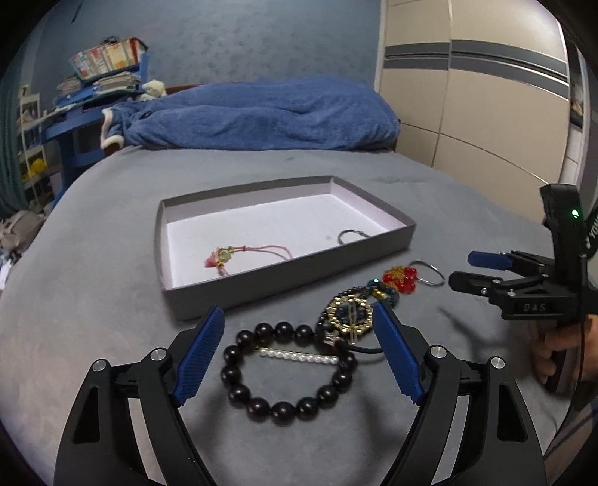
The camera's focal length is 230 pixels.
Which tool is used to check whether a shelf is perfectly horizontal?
A spirit level
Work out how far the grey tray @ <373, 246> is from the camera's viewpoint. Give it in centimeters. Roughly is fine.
24
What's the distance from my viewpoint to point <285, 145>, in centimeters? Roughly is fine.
90
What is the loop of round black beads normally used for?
It is normally worn around the wrist as a bracelet.
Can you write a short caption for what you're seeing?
Beaded jewellery and an open box lie on a grey bed as two grippers reach in.
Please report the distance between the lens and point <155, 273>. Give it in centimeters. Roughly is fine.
20
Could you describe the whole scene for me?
I'm looking across a grey-covered bed with a shallow open box on it, holding a couple of small items, and more jewellery lying in front. My blue-tipped jaws are at the bottom of the view, and a hand holds another black gripper on the right. Behind the bed's far end, where a blue blanket is bunched up, are a blue wall, a cluttered desk and a cream wardrobe.
